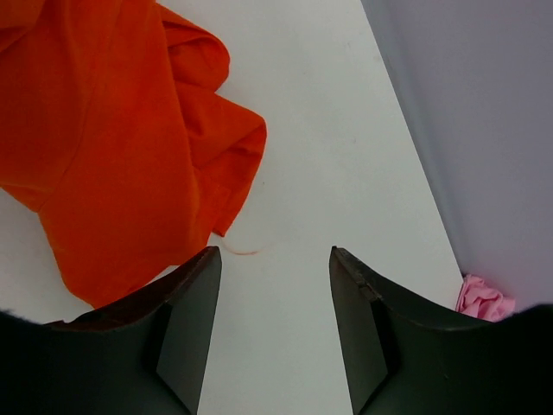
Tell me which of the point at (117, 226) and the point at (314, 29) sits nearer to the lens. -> the point at (117, 226)
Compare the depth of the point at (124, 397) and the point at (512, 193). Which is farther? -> the point at (512, 193)
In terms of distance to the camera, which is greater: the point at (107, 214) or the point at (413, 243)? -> the point at (413, 243)
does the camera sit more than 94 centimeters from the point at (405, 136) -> nope
